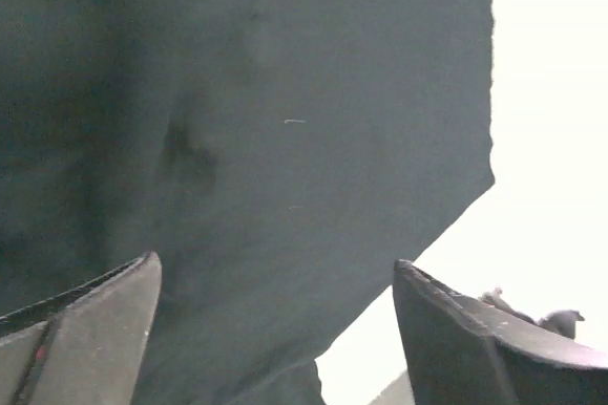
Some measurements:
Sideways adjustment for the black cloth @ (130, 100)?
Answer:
3.1 inches left.
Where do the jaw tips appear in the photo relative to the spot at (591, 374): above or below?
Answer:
Above.
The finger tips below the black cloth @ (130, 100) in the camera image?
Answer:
Yes.
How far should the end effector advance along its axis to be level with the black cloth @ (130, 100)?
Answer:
3.9 inches.
